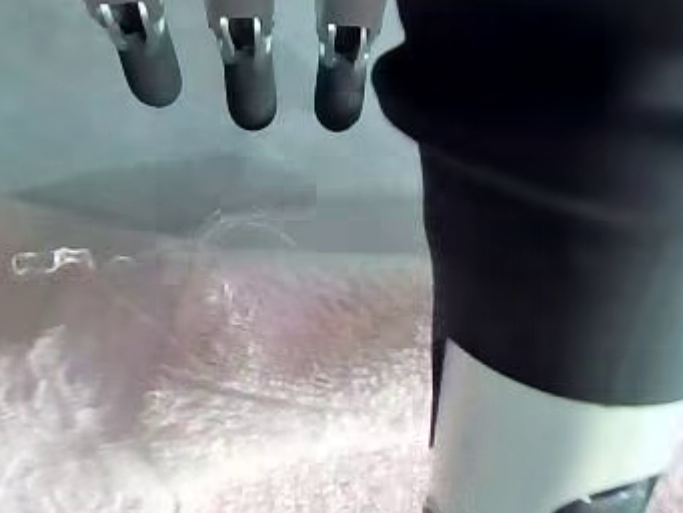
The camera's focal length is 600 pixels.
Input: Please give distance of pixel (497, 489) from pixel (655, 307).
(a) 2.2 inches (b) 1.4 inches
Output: b
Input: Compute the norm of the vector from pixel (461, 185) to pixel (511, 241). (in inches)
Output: 0.3 inches
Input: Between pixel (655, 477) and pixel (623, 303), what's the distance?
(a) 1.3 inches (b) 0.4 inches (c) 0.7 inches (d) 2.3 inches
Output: a
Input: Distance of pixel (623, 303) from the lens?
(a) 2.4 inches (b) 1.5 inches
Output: a
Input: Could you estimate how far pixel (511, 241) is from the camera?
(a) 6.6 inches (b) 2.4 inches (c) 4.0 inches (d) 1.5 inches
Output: b
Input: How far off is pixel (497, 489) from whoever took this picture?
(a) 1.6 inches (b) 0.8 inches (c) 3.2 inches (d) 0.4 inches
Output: c
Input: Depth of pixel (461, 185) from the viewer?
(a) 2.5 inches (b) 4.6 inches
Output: a
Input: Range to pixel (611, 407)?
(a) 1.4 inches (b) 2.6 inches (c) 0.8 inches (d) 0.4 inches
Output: b
